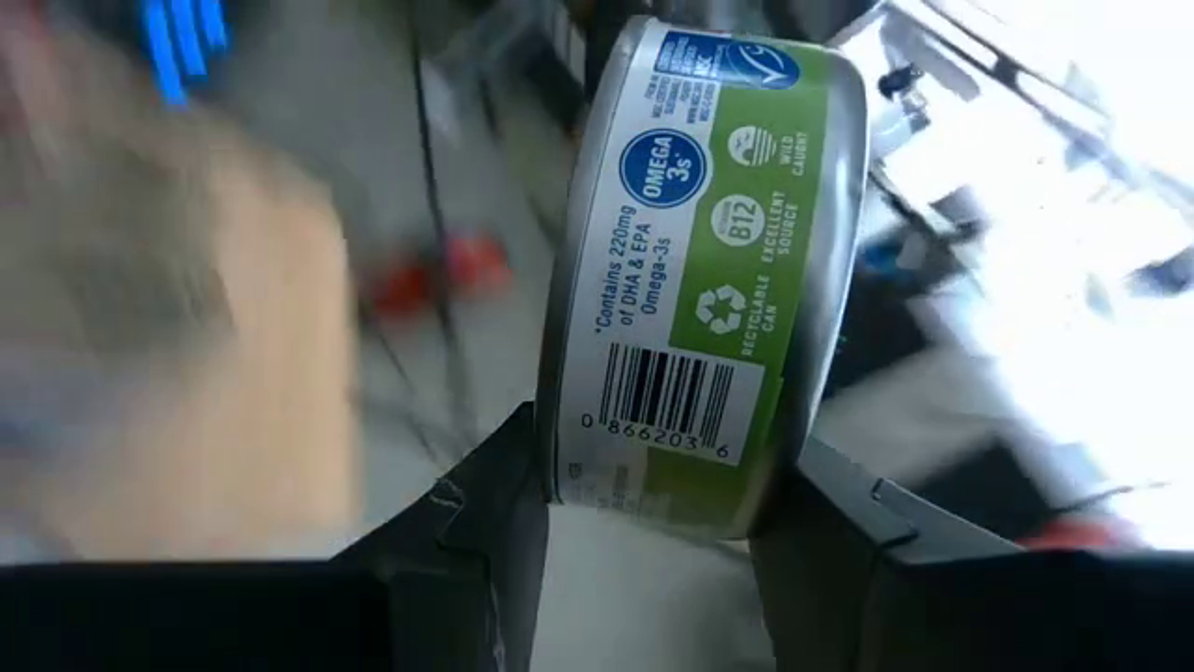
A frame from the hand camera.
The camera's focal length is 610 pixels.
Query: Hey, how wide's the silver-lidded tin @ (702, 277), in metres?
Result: 0.035 metres
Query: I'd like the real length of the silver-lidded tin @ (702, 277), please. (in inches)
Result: 2.7 inches
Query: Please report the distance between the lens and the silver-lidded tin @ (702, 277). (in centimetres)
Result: 7.4 centimetres
